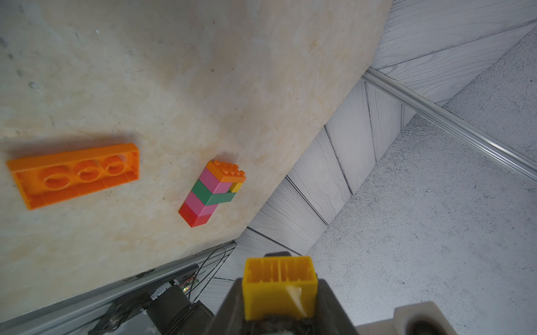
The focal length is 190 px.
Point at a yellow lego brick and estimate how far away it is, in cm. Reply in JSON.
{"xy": [280, 279], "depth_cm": 8.5}
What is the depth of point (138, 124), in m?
0.153
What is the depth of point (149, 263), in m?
0.307
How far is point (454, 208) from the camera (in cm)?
57.3
